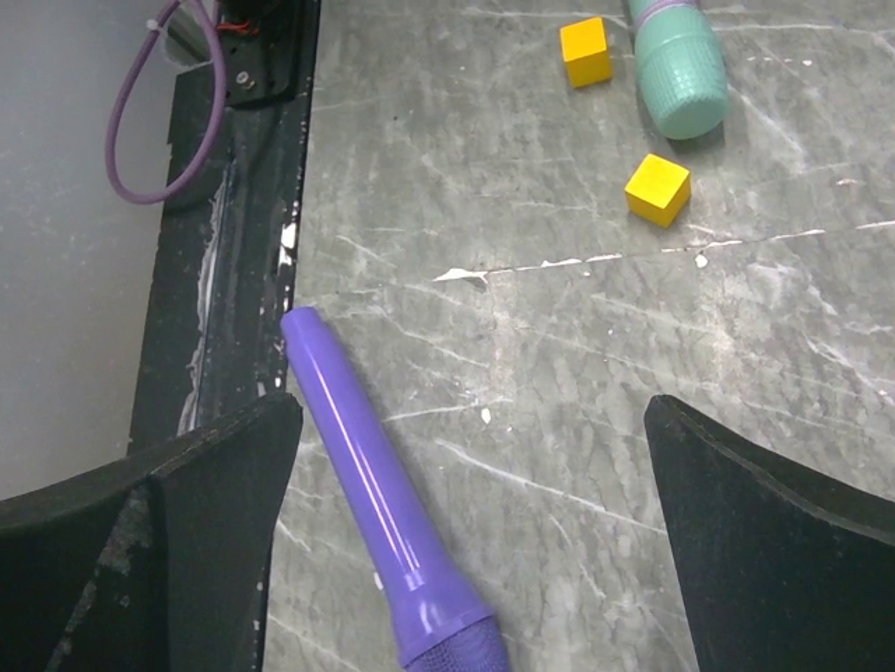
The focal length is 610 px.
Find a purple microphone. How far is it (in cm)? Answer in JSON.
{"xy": [444, 622], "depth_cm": 27.3}
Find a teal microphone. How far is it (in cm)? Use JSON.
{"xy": [678, 55], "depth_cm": 31.1}
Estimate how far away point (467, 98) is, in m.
0.399
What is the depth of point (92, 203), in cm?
48.4
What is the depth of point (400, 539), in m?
0.299
